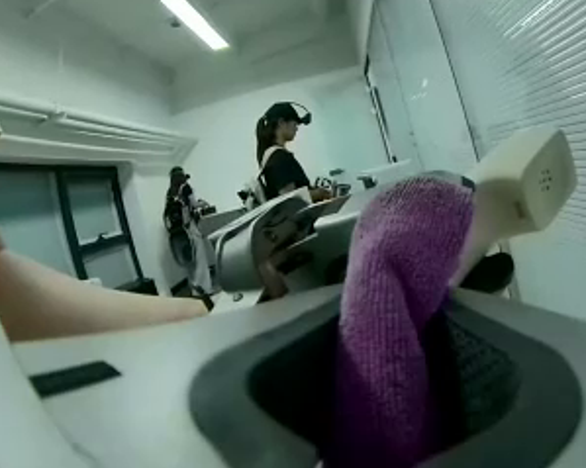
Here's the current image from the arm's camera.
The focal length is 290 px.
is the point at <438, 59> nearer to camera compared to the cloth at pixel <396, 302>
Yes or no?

No

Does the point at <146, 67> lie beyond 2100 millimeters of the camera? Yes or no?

Yes

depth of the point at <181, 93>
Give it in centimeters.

466.6 centimeters

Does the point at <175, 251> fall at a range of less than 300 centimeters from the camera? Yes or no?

No

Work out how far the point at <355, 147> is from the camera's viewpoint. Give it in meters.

4.170 meters

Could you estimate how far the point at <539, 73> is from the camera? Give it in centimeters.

49.6 centimeters

